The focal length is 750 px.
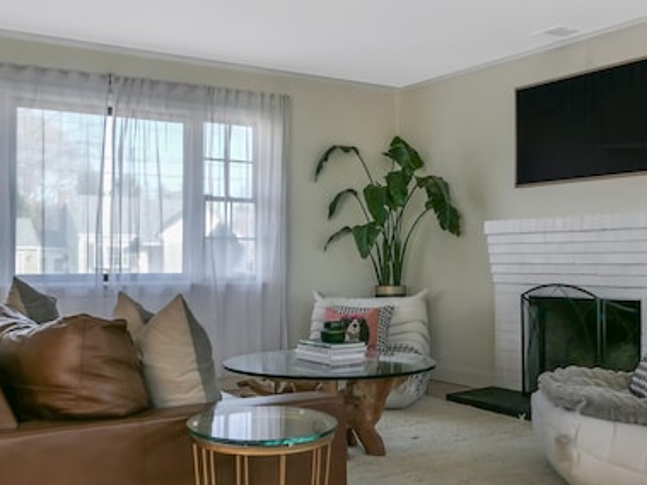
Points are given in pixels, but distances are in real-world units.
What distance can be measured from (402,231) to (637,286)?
2166 mm

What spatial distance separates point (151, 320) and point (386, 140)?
4.34 m

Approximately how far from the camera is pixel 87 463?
188 cm

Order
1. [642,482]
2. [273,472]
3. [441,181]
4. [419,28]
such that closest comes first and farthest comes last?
[273,472]
[642,482]
[419,28]
[441,181]

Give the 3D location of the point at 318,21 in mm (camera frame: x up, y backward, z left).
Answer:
(1317, -4469, 31)

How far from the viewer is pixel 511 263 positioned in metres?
5.20

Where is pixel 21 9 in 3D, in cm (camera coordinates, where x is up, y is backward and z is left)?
(133, -424, 172)

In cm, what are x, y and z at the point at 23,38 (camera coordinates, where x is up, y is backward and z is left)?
(130, -473, 191)

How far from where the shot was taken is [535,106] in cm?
518

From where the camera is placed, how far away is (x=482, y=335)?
5600 millimetres

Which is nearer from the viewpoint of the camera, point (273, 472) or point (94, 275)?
point (273, 472)

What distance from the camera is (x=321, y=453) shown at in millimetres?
2160

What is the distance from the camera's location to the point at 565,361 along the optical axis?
16.1ft

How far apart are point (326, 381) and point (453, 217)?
2.59 metres

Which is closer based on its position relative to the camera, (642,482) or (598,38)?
(642,482)

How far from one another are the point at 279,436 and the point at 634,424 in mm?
1787

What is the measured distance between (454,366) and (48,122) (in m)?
3.45

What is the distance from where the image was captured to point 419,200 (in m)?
6.11

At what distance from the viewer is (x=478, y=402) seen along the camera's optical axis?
4821 millimetres

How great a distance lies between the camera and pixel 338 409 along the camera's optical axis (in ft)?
7.58

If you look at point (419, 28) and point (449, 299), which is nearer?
point (419, 28)

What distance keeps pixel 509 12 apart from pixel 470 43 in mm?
643

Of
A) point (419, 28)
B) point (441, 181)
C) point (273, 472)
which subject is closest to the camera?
point (273, 472)
